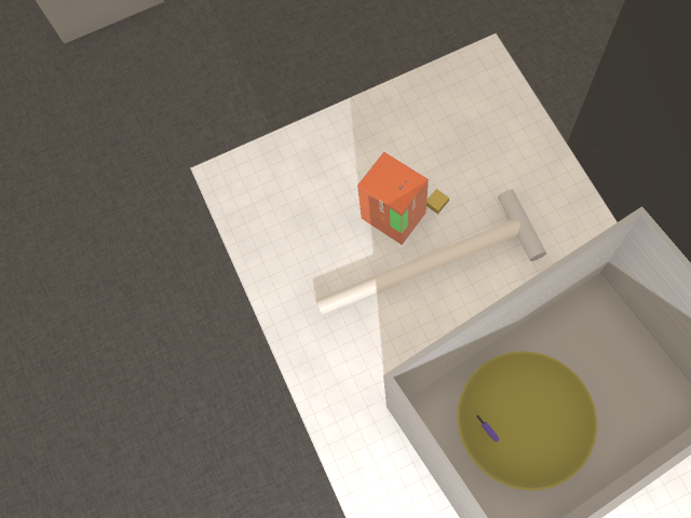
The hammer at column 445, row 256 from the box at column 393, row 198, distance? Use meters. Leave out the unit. 0.133
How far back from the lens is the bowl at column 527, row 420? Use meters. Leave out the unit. 1.133
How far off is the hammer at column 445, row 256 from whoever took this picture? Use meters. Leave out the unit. 1.203
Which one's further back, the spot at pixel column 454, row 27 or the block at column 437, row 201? spot at pixel column 454, row 27
